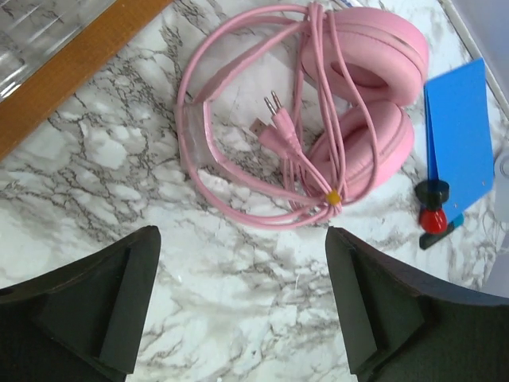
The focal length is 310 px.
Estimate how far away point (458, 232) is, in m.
0.570
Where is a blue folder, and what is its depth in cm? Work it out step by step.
Pixel: (460, 151)
Edges: (453, 70), (463, 211)
Span in pixels = √((463 − 453)² + (211 − 70)²) = 141 px
Physical span ≈ 22.6 cm
Distance from the camera = focal length × physical span ÷ span in pixels = 310 × 22.6 ÷ 141 = 49.7 cm
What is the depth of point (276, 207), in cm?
32.9
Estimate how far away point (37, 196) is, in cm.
21.4
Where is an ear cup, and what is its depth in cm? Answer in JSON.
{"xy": [391, 121], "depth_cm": 25.4}
